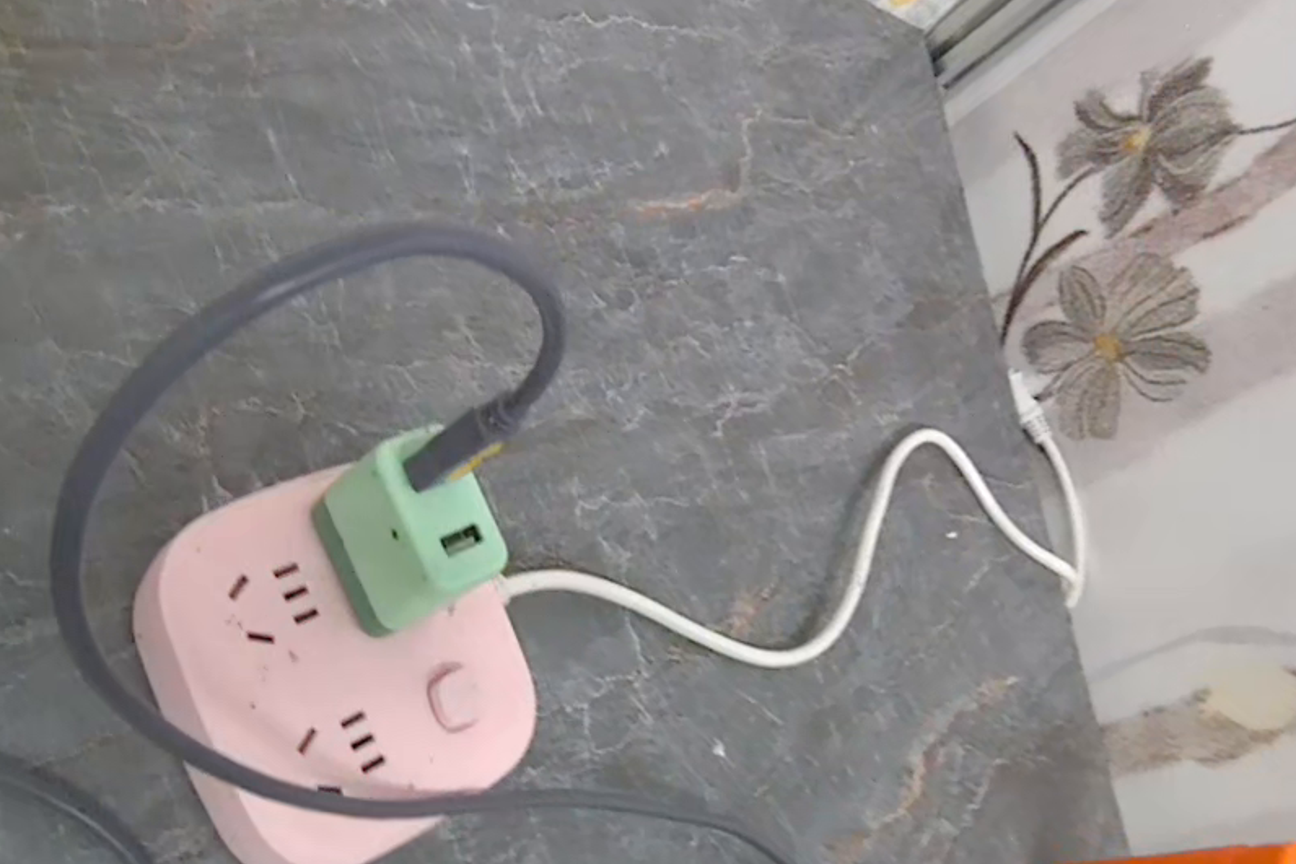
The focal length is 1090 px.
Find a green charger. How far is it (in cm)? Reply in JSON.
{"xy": [415, 545], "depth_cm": 27.0}
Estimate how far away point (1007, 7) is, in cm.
68.3
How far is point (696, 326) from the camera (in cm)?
46.8
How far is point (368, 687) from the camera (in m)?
0.300
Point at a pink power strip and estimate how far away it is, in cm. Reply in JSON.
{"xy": [341, 708], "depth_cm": 29.4}
